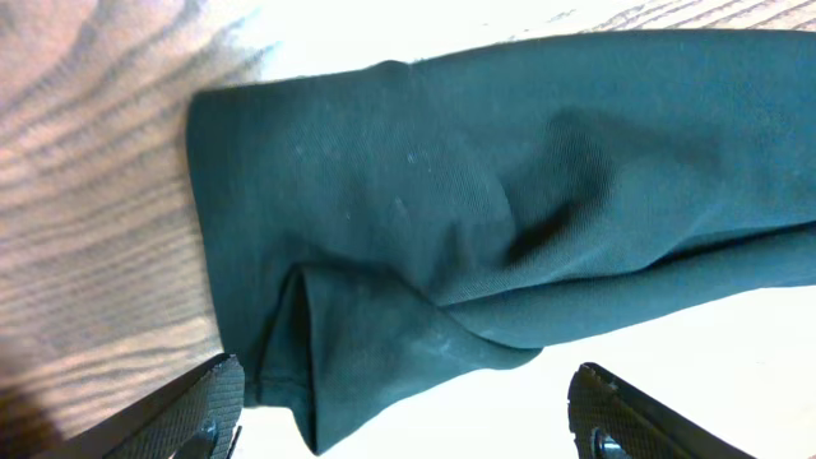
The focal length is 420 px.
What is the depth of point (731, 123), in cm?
20.3
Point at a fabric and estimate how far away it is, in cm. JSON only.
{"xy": [477, 204], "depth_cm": 18.9}
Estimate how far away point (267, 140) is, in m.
0.16
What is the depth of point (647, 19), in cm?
19.1
